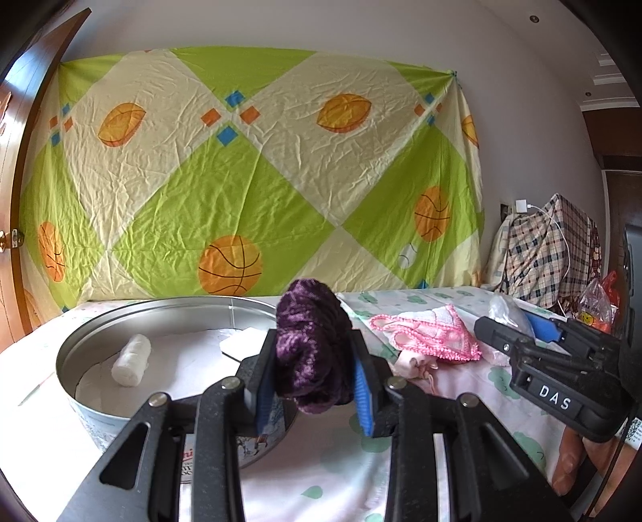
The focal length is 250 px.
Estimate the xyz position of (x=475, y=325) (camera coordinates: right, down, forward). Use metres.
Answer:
(0.125, 0.039, 0.157)

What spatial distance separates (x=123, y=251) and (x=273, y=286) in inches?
14.99

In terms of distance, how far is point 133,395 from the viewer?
0.18m

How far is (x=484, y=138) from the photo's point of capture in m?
0.63

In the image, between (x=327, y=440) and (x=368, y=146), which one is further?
(x=368, y=146)

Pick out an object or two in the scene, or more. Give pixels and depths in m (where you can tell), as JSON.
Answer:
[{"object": "round tin", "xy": [80, 349]}, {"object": "fuzzy purple ball", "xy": [311, 353], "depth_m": 0.087}]

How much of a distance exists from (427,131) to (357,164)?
0.895 feet

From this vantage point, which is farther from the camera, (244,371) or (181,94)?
(181,94)

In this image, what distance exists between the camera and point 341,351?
0.10 meters

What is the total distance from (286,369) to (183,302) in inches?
12.13

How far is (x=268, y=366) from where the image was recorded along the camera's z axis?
0.279 feet

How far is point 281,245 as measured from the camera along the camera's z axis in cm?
54.3

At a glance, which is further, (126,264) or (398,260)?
(398,260)

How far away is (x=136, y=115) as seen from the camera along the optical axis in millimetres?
379

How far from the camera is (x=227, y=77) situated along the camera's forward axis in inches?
16.47

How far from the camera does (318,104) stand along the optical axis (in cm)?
48.7

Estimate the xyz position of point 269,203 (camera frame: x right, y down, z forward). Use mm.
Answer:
(-96, -153, 510)

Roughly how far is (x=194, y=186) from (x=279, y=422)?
485 mm
